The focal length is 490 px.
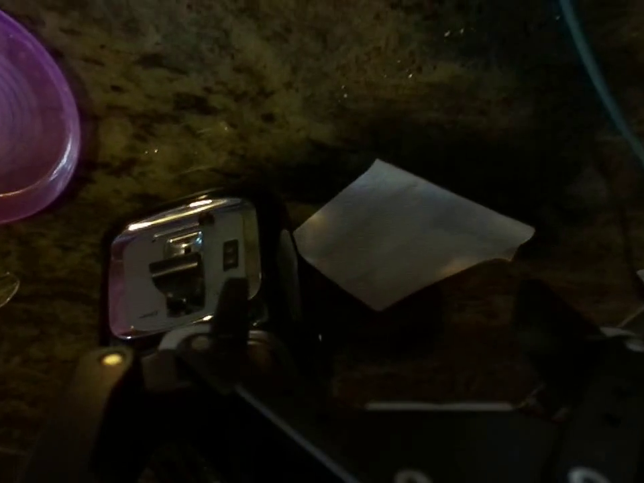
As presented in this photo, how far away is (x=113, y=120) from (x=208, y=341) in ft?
1.164

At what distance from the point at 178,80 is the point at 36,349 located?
13.47 inches

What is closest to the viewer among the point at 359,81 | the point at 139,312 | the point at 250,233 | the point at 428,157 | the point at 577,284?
the point at 139,312

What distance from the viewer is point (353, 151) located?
0.480 meters

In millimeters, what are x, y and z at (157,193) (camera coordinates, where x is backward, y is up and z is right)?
(-456, 45, -156)

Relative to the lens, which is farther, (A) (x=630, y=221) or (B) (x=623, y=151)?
(A) (x=630, y=221)

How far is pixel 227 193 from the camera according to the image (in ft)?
1.434

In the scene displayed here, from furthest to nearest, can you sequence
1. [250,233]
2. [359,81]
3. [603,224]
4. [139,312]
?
[603,224] > [359,81] > [250,233] > [139,312]

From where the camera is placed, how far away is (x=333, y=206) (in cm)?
50.2

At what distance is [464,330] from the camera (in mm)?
660

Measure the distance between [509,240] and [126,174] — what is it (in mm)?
393

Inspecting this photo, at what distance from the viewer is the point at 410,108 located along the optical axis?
0.469 m

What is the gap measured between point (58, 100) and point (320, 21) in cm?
22.1

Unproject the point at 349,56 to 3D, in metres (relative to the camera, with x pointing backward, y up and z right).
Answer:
(-0.428, 0.160, 0.023)

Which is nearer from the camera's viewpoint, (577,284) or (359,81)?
(359,81)

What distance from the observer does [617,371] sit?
0.104m

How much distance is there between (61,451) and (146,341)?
268 mm

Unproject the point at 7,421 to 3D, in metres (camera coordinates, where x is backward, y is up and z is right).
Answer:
(-0.576, -0.221, -0.385)

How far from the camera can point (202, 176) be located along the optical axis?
1.500 feet

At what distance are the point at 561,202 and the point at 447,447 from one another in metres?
0.551

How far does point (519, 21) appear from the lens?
0.446 m

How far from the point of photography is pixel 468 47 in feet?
1.474

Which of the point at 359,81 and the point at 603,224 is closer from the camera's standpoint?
the point at 359,81
